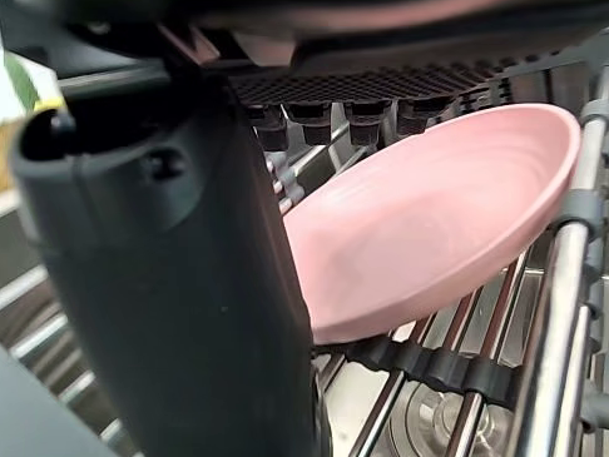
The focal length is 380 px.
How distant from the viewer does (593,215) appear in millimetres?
101

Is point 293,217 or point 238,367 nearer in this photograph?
point 238,367

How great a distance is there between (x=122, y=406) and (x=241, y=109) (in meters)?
0.052

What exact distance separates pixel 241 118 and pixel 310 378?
0.053 metres

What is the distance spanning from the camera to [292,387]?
7.3 cm

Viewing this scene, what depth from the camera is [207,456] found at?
6.7 centimetres

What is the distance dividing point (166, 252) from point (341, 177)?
0.263 m

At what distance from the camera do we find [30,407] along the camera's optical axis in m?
0.170

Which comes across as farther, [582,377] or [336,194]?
[336,194]

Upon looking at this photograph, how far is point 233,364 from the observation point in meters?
0.062

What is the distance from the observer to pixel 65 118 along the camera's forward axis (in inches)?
2.23

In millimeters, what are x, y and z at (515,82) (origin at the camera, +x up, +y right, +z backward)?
(106, 152, -261)

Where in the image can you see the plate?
[430, 218]

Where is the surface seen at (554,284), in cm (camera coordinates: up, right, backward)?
(-1.4, 6.2, -9.1)

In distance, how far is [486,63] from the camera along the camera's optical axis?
0.193 ft

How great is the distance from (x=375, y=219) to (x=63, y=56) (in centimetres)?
23.5

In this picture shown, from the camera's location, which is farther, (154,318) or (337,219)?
(337,219)

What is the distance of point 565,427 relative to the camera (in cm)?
8.1
